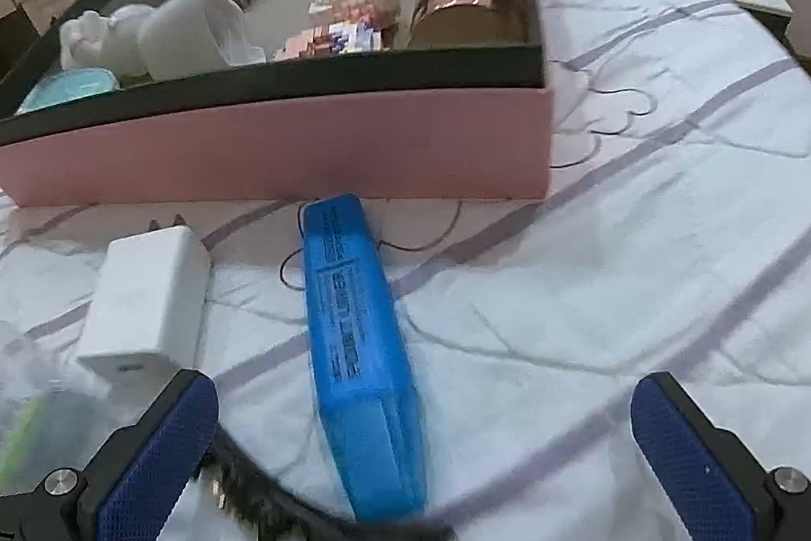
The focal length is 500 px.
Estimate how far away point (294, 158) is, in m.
0.162
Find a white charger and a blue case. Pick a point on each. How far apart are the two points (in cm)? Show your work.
White charger: at (142, 329), depth: about 13.3 cm
Blue case: at (370, 409), depth: about 11.5 cm
Difference across the image: about 7.4 cm
Depth difference = 13.3 - 11.5 = 1.8 cm
Straight-line distance = sqrt(difference across the image^2 + depth difference^2) = sqrt(7.4^2 + 1.8^2) = 7.6 cm
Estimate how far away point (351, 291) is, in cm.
13.9
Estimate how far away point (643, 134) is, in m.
0.173
